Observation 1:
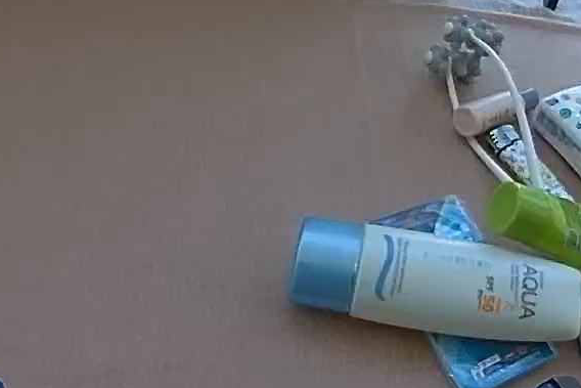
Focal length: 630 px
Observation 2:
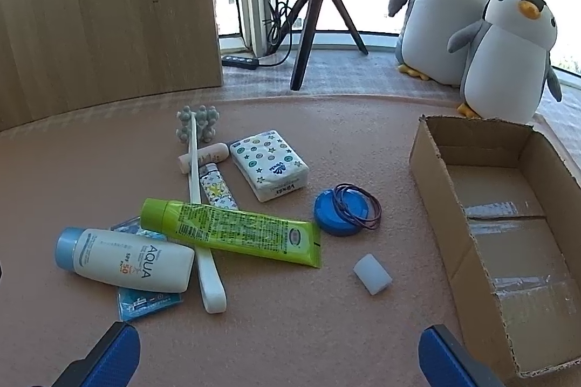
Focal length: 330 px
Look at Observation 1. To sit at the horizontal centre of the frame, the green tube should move left.
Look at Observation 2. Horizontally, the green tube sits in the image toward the left.
